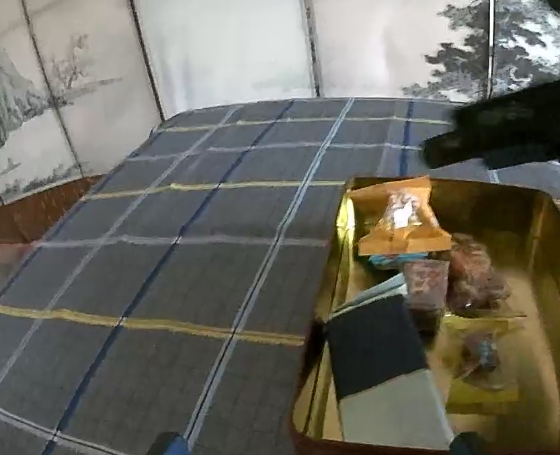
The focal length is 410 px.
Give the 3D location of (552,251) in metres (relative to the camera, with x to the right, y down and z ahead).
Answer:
(0.214, 0.008, 0.279)

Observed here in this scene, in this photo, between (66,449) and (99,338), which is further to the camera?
(99,338)

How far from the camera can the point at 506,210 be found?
314 millimetres

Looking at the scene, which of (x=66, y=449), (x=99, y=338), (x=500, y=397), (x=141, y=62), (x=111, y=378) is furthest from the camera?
(x=141, y=62)

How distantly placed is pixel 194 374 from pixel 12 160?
172.4 centimetres

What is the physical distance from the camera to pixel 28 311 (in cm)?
35.3

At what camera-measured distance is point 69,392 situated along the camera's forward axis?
0.848ft

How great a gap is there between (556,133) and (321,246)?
23.6cm

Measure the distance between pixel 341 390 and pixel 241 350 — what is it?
84mm

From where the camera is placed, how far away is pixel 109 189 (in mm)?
546

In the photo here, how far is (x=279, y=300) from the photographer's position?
0.987 feet

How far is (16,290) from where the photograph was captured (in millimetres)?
392

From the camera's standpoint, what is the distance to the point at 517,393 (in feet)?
0.628

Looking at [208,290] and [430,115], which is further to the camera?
[430,115]

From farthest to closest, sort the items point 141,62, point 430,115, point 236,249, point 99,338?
point 141,62 > point 430,115 > point 236,249 > point 99,338

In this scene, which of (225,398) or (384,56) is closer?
(225,398)

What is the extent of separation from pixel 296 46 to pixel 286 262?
3.158 feet

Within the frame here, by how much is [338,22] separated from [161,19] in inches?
19.93

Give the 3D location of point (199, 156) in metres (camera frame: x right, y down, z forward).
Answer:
(-0.113, -0.104, 0.575)

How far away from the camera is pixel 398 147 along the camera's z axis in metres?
0.503

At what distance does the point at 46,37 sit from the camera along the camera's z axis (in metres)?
1.208

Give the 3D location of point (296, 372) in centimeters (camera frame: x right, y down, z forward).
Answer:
(0.9, 8.9, 24.4)

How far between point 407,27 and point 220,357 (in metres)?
1.039
